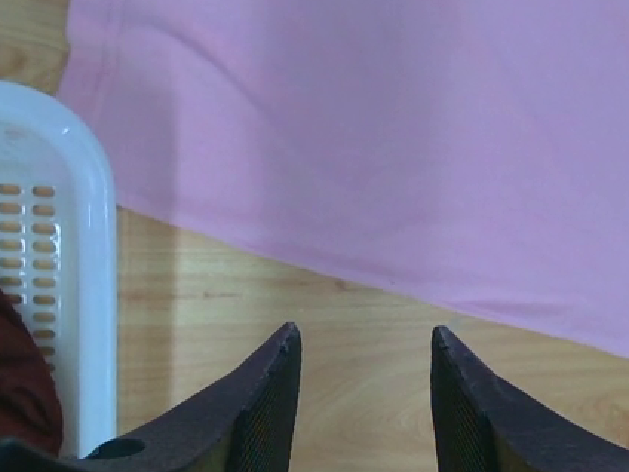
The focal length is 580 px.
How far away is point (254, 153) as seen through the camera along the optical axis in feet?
1.051

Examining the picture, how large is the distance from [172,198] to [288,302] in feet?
0.283

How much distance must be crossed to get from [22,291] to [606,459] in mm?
310

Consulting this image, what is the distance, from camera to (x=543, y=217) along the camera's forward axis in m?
0.346

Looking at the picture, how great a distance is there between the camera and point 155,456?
0.070m

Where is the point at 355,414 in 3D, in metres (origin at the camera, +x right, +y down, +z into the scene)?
(0.026, 0.112, 0.356)

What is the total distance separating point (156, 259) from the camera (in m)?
0.325

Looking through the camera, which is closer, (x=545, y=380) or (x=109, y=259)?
(x=109, y=259)

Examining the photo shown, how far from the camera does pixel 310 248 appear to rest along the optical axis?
1.093ft

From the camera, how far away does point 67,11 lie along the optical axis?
298 millimetres

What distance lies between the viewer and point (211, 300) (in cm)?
33.2

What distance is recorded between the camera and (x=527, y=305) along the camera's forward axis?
35.6 centimetres

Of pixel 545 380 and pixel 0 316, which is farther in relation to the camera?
pixel 545 380

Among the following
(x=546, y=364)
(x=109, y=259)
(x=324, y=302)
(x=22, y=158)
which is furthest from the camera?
(x=546, y=364)

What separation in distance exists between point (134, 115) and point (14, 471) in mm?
295

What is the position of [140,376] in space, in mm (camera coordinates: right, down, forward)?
(-99, 80, 336)

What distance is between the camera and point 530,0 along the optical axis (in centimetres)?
32.1

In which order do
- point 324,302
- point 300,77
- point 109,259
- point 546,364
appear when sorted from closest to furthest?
point 109,259 → point 300,77 → point 324,302 → point 546,364

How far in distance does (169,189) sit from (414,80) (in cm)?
14.6

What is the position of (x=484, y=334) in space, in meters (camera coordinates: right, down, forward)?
(0.107, 0.062, 0.356)

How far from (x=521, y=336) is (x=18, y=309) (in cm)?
29.1

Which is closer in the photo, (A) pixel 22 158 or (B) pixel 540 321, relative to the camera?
(A) pixel 22 158

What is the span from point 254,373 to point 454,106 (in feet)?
0.843
